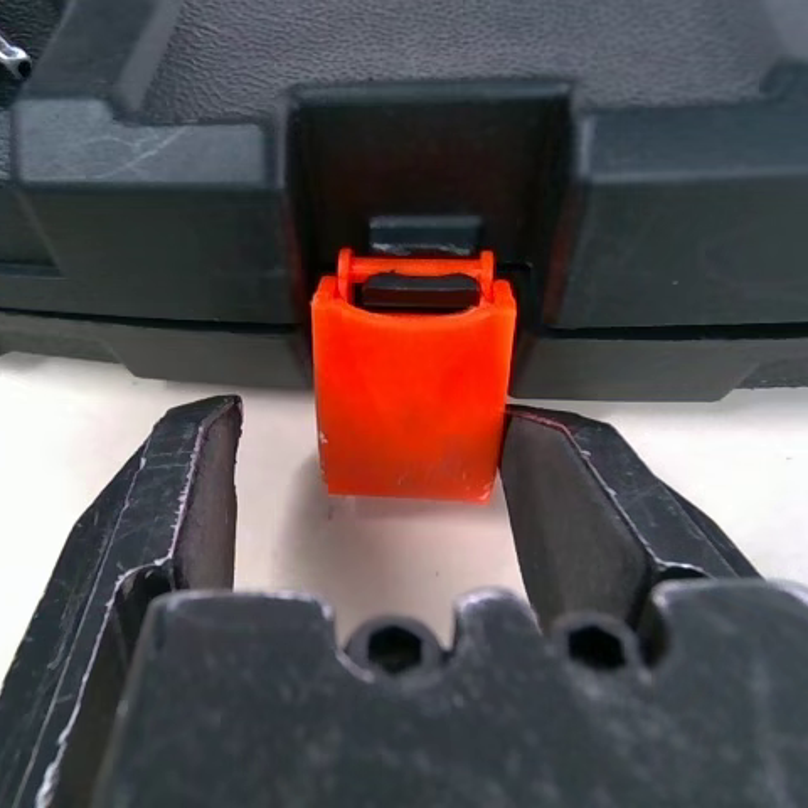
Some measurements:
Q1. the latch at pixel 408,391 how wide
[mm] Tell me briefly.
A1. The width of the latch at pixel 408,391 is 28 mm.

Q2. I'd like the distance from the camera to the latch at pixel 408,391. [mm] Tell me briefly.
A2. The latch at pixel 408,391 is at a depth of 99 mm.

